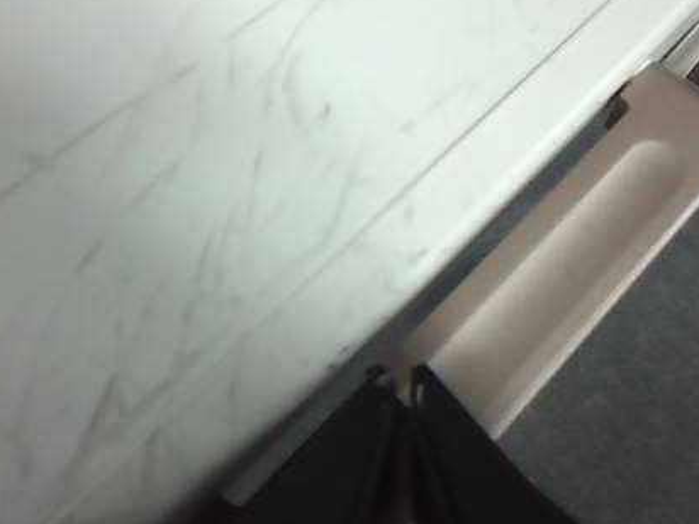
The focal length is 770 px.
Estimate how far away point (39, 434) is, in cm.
11.0
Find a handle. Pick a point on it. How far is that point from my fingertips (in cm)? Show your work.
Where the fingertips would meet: at (409, 391), depth: about 12.3 cm
Handle: at (579, 258), depth: about 14.4 cm
Forward = object depth - fingertip depth = 14.4 - 12.3 = 2.1 cm
Right of the fingertips: about 3.2 cm
Down from the fingertips: about -2.0 cm
Total distance = sqrt(forward^2 + right^2 + down^2) = sqrt(2.1^2 + 3.2^2 + (-2.0)^2) = 4.3 cm
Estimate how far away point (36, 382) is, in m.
0.113
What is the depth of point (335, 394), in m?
0.128
